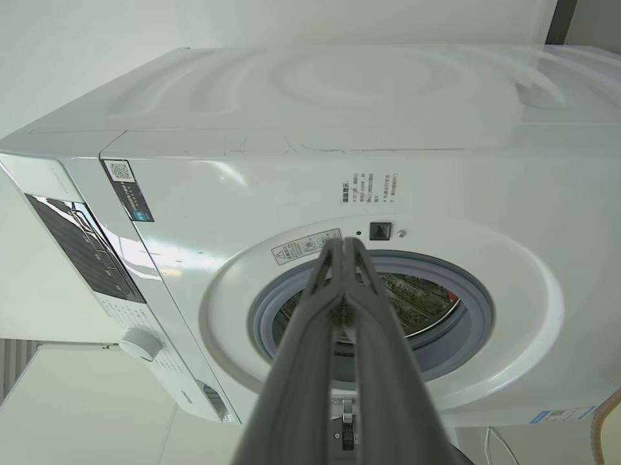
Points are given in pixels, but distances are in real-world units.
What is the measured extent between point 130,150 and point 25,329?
1655 mm

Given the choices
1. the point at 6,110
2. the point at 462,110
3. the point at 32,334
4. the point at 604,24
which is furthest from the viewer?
the point at 32,334

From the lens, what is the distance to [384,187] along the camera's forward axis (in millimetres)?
276

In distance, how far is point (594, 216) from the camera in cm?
27.7

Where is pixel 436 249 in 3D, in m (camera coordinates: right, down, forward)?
(0.140, 0.019, 0.345)

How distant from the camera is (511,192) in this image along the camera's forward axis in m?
0.269

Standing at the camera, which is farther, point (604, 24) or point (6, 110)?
point (6, 110)

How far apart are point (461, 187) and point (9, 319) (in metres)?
1.848

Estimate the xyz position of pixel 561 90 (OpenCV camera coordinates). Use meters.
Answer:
(0.318, -0.182, 0.370)

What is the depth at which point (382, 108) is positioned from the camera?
33.4 centimetres

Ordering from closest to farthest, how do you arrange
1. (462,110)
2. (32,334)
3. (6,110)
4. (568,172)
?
(568,172), (462,110), (6,110), (32,334)

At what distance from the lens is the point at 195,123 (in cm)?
32.5

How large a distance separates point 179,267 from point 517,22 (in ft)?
2.814

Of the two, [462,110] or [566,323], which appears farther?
[566,323]

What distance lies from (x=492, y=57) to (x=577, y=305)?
436 millimetres

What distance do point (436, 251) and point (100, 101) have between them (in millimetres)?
430

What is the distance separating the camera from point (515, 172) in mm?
257

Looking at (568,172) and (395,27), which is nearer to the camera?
(568,172)

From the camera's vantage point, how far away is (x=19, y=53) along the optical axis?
788 mm

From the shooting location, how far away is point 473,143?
0.837 feet

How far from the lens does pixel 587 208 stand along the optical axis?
0.894 feet

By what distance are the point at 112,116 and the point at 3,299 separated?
145.4cm

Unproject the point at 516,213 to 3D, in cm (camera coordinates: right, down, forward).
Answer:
(19.3, -1.8, 28.2)
